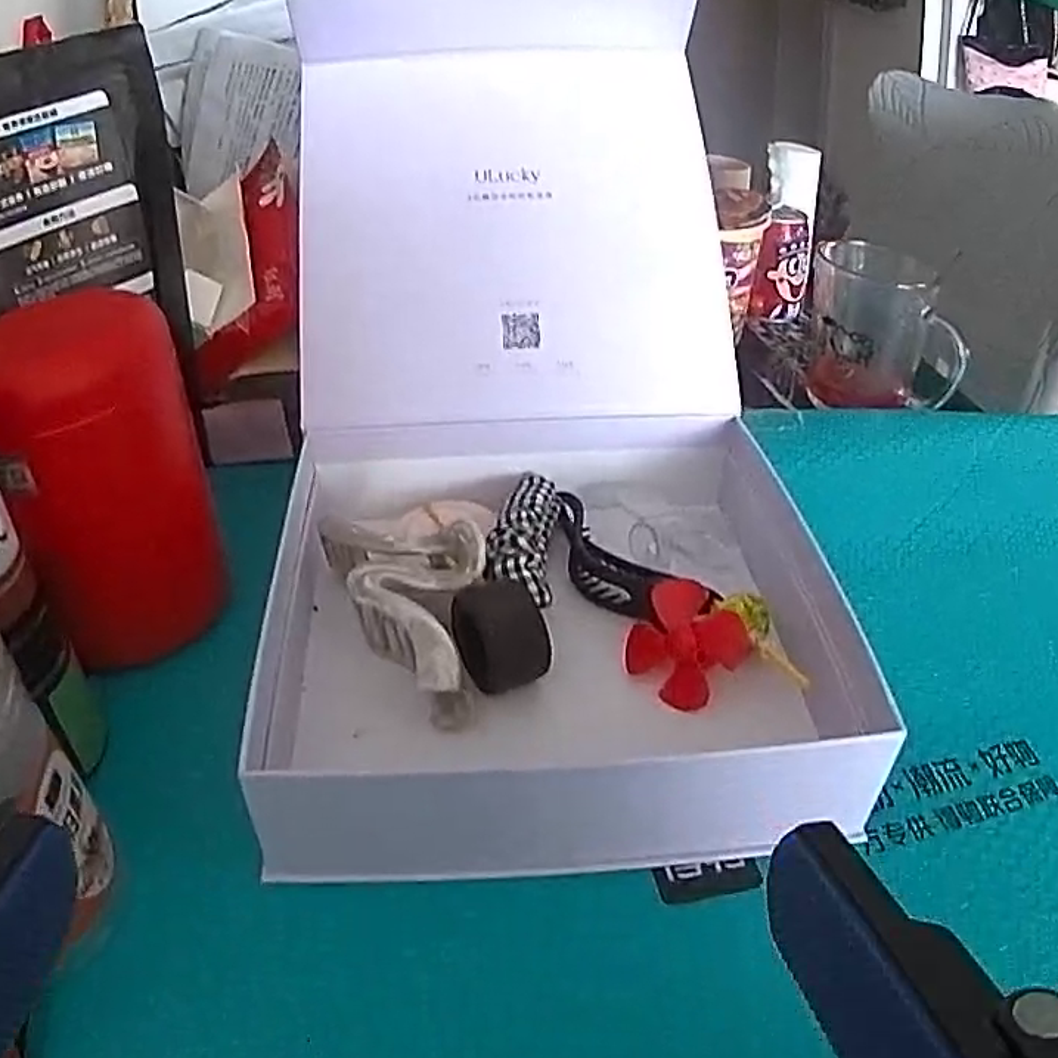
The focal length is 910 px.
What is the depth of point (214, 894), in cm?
30.0
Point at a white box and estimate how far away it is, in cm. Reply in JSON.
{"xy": [567, 803], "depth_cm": 27.6}
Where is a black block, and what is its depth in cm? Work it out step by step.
Pixel: (503, 641)
Endpoints: (483, 581), (519, 689)
Size in pixels = √((519 − 483)² + (689 − 581)²) = 114 px
True size ≈ 4.5 cm
Depth = focal length × true size ÷ size in pixels = 910 × 4.5 ÷ 114 = 35.9 cm
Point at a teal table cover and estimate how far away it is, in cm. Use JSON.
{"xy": [449, 1046], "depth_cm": 25.1}
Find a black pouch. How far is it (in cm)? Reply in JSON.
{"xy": [6, 191], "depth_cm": 38.1}
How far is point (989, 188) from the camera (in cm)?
76.6
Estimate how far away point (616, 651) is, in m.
0.38
